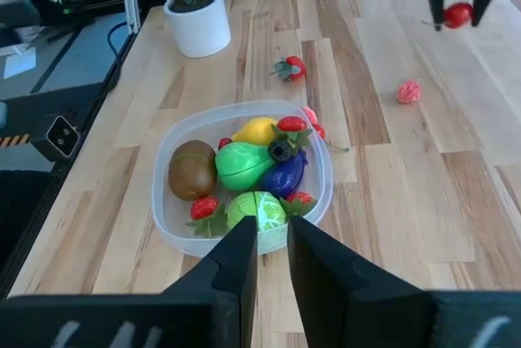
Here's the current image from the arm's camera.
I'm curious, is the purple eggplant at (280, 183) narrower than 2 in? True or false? true
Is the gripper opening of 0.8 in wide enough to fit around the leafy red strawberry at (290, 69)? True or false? false
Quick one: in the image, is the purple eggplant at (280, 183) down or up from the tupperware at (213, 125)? down
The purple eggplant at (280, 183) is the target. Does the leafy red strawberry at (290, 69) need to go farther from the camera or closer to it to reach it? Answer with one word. closer
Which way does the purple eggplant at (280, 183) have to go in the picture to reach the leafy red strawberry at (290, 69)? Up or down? up
